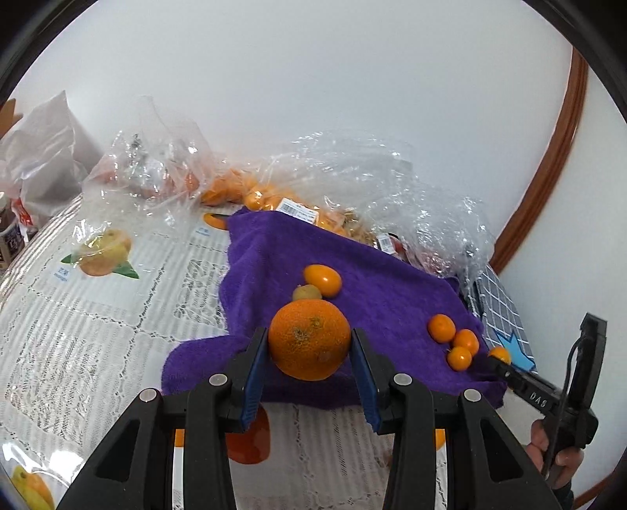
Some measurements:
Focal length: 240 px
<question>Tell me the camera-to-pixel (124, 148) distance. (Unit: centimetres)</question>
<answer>Maybe 18.8 cm.</answer>
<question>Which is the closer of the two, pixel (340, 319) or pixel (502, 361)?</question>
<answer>The nearer one is pixel (340, 319).</answer>
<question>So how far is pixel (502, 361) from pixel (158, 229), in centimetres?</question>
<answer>Just about 41.7 cm.</answer>
